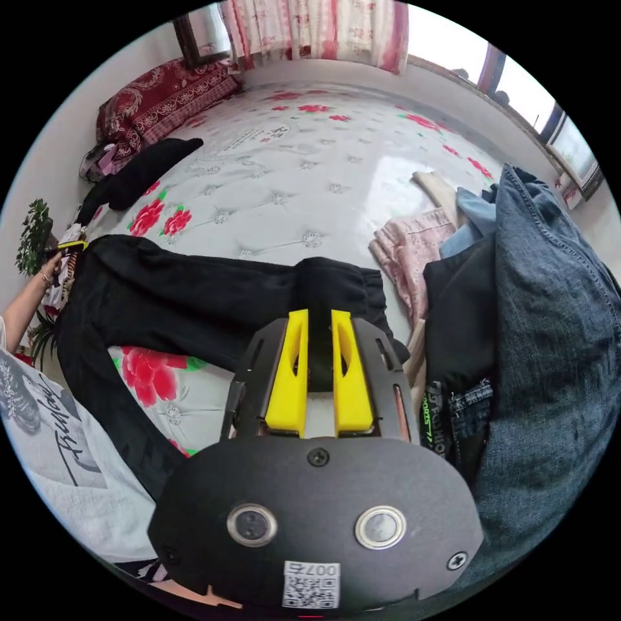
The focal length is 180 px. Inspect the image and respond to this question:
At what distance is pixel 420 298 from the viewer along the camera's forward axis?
0.235m

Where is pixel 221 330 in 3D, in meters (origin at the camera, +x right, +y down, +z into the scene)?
(-0.120, 0.020, 0.234)

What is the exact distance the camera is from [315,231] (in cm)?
28.8

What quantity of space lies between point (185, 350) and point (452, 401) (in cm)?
33.7

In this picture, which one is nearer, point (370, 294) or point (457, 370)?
point (457, 370)

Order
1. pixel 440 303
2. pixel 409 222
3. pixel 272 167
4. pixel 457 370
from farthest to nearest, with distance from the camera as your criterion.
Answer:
1. pixel 272 167
2. pixel 409 222
3. pixel 440 303
4. pixel 457 370

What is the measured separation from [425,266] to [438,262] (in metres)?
0.021

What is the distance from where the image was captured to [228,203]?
316mm

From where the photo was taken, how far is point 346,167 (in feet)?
1.097

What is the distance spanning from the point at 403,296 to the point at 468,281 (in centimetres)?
9.7

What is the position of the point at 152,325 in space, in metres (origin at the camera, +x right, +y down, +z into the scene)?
(-0.258, 0.015, 0.235)

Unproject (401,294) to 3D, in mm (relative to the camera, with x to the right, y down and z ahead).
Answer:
(138, -33, 252)

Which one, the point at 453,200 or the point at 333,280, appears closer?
the point at 333,280

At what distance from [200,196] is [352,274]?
0.400m

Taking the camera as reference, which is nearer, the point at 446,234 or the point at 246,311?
the point at 246,311

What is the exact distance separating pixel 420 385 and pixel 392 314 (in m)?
0.111

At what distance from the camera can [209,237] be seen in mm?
296

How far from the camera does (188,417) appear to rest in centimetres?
21.9

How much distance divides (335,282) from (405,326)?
0.429 ft

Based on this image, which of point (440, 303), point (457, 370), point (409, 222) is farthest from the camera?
point (409, 222)

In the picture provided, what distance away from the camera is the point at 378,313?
21.9 centimetres

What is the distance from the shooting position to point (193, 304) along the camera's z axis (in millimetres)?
231

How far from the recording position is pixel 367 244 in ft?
0.921
